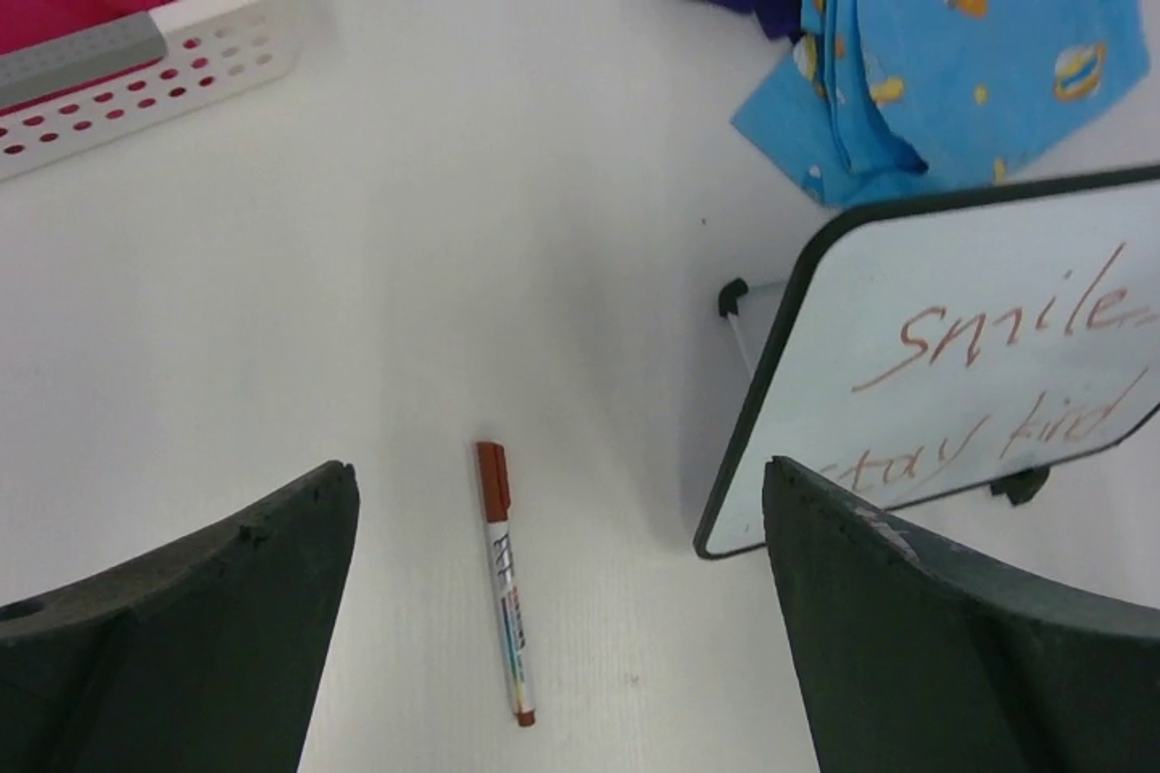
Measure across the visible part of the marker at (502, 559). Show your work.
Actual size ≈ 13.9 cm
Opposite edges: (489, 442), (522, 725)
Size in pixels = √((522 - 489)² + (725 - 442)²) = 285 px
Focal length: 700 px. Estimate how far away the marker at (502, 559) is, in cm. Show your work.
Depth = focal length · actual size / size in pixels = 700 · 13.9 / 285 = 34.1 cm
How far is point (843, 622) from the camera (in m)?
0.105
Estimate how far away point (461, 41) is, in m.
0.395
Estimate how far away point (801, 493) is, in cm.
12.4
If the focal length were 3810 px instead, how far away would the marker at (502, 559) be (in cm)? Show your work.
Depth = focal length · actual size / size in pixels = 3810 · 13.9 / 285 = 185.8 cm
